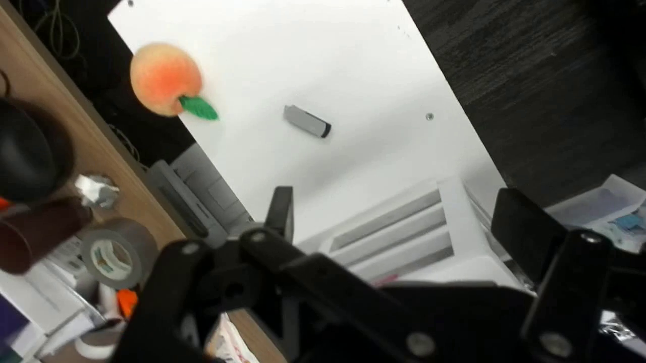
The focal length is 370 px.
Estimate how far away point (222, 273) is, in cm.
11.0
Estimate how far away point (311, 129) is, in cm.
43.6
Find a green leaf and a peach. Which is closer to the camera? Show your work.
Green leaf: at (194, 104), depth ≈ 42.8 cm
Peach: at (164, 72), depth ≈ 38.9 cm
Comparison: 38.9 < 42.8
Answer: peach
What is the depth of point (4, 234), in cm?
54.3
